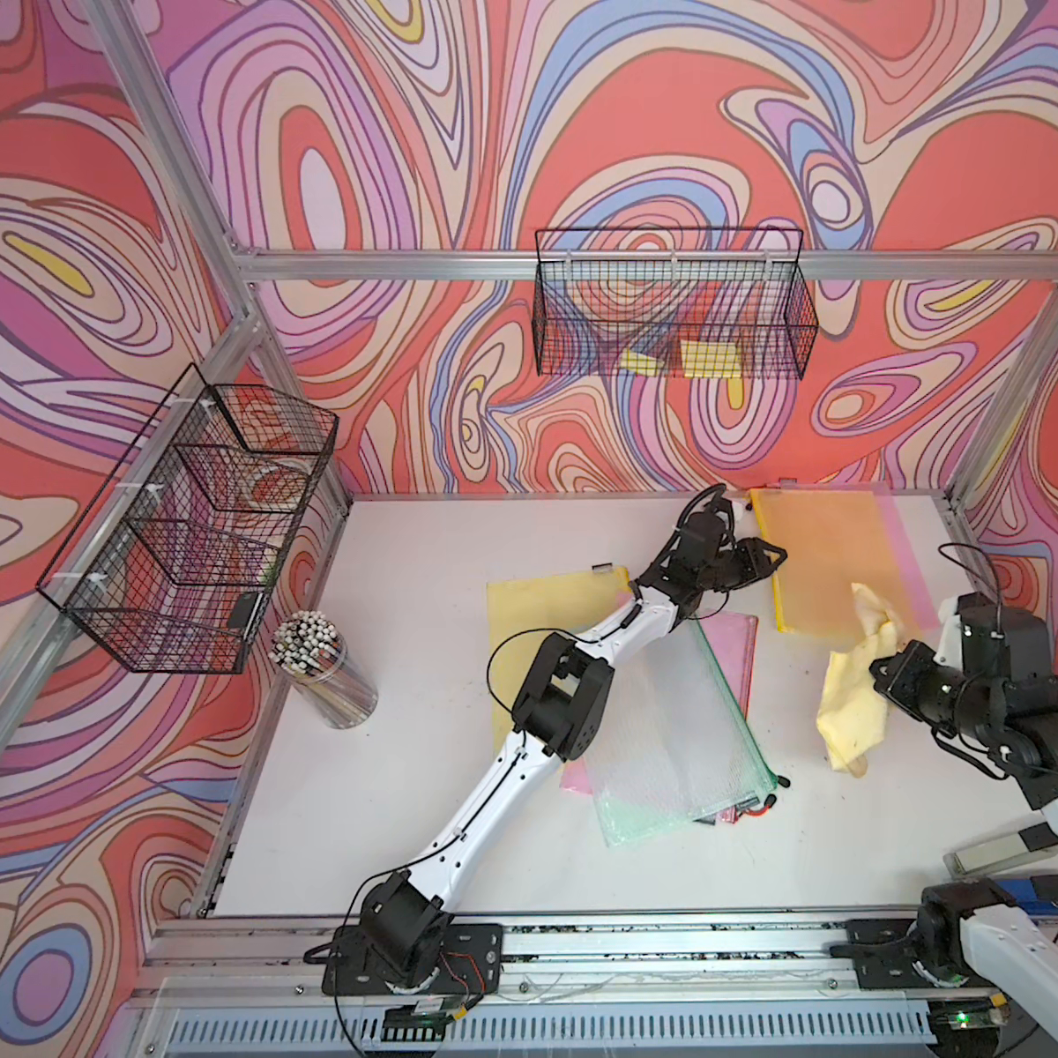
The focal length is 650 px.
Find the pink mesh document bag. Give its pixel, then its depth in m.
(927, 607), 1.076 m
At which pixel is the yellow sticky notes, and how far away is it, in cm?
(702, 361), 84.5 cm
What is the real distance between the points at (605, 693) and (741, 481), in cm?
63.6
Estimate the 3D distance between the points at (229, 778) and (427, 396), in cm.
65.8
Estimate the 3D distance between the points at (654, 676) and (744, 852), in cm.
27.4
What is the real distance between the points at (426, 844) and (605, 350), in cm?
74.4
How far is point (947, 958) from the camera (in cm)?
66.3
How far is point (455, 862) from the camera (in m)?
0.68
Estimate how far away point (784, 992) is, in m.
0.74
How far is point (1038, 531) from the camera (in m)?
1.04
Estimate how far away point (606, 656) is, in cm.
75.9
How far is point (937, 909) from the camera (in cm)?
67.2
